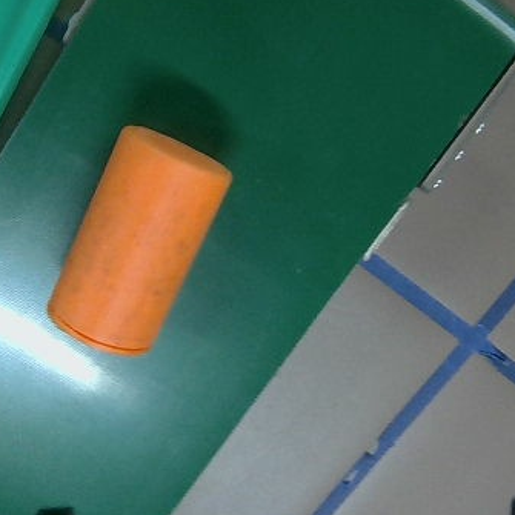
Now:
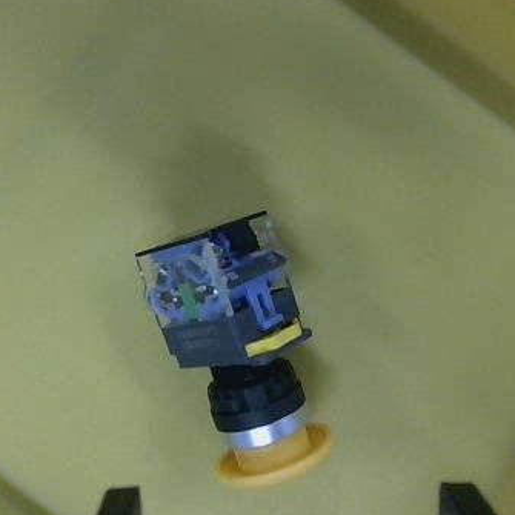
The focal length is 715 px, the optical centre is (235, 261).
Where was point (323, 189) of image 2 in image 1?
out of view
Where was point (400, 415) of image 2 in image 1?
out of view
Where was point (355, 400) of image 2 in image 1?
out of view
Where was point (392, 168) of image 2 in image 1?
out of view
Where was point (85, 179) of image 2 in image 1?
out of view
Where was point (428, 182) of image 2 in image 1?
out of view
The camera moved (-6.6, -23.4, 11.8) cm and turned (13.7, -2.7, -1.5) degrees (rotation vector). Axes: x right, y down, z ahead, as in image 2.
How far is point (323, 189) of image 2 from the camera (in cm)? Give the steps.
Same point in image 1: out of view, so can't triangulate
Depth by eye ≈ 24.0 cm
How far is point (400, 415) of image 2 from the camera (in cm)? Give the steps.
Same point in image 1: out of view, so can't triangulate
Depth by eye ≈ 24.2 cm
